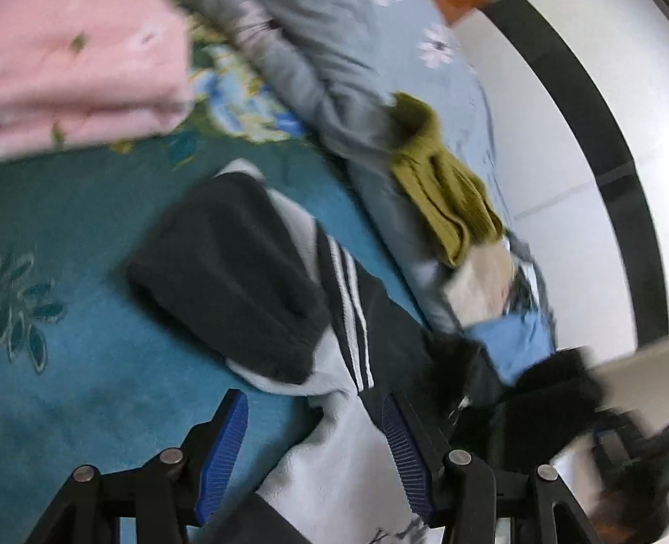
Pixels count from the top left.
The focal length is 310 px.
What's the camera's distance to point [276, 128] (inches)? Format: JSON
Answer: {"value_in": 14.0}
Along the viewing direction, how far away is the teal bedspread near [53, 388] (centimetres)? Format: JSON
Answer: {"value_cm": 11.3}
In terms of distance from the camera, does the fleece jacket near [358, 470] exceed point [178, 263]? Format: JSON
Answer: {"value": true}
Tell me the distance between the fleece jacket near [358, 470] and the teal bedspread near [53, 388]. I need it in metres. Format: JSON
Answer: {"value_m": 0.240}
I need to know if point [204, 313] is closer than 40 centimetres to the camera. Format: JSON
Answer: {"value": true}
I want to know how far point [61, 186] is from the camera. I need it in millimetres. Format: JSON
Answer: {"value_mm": 155}
